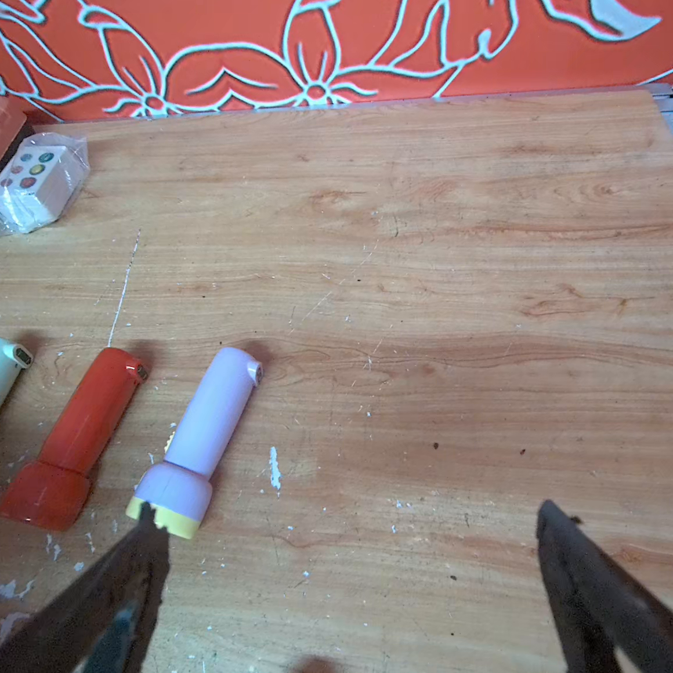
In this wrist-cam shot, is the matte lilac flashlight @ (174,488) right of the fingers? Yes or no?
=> No.
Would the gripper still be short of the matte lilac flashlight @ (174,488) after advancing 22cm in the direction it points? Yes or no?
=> No.
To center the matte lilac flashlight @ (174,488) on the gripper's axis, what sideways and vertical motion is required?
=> 11.2cm left, 11.2cm down.
